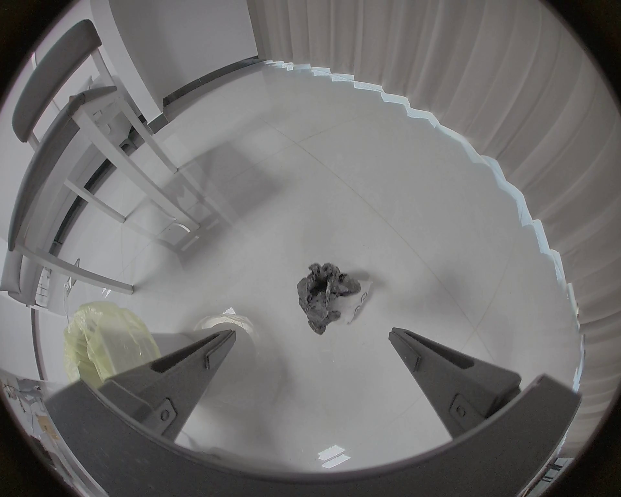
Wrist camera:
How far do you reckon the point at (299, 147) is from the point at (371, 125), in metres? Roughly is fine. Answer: 0.34 m.
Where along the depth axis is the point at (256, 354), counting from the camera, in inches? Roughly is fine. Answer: 12 in.
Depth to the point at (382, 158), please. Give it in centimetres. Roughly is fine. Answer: 50 cm.
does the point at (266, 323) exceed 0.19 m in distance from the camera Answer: Yes.
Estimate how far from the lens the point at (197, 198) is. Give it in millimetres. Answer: 479 mm.
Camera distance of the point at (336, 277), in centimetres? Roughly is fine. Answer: 20 cm.
